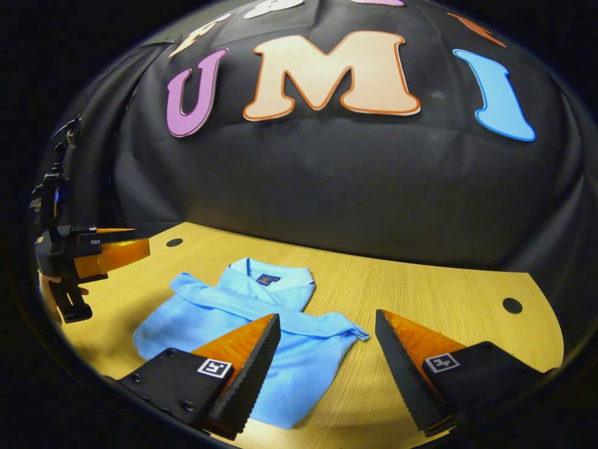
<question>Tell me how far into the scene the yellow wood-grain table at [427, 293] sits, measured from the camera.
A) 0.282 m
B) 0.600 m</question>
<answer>A</answer>
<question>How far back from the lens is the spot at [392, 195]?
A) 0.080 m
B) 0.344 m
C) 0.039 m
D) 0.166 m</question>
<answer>B</answer>
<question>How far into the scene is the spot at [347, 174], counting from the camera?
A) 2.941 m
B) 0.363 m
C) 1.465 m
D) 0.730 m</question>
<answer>B</answer>
